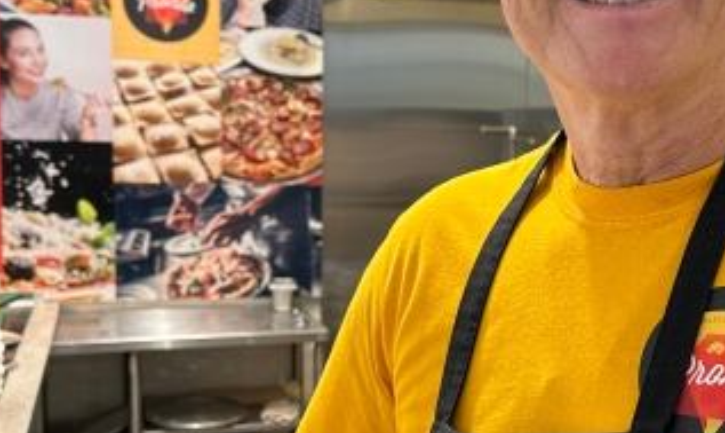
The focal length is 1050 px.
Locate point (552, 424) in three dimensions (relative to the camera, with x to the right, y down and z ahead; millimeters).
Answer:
(186, 203, 1015)

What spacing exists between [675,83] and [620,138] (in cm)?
9

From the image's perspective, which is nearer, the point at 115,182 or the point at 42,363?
the point at 42,363

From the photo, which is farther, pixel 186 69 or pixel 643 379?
pixel 186 69

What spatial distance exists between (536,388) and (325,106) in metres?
4.34

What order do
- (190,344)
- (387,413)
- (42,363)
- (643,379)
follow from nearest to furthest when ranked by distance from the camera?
(643,379) → (387,413) → (42,363) → (190,344)

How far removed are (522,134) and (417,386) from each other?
11.4 ft

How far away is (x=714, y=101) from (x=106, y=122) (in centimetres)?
442

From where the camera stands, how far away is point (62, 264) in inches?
204

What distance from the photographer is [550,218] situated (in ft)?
3.73

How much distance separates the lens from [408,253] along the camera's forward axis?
126cm

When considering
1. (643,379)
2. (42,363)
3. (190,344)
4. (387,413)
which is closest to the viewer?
(643,379)

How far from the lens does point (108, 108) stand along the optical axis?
202 inches

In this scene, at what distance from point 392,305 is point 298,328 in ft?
12.0

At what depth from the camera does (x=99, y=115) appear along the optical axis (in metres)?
5.12

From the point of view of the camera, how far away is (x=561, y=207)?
3.71 feet

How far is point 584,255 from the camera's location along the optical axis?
41.9 inches

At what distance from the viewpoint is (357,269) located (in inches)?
211

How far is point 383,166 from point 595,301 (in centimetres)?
428

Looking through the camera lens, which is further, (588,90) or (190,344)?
(190,344)

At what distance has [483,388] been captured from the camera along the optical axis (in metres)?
1.09

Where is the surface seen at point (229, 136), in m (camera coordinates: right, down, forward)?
(-0.63, -0.40, 5.26)

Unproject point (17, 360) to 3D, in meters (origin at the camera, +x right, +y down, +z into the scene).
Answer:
(-1.10, 0.46, 3.64)
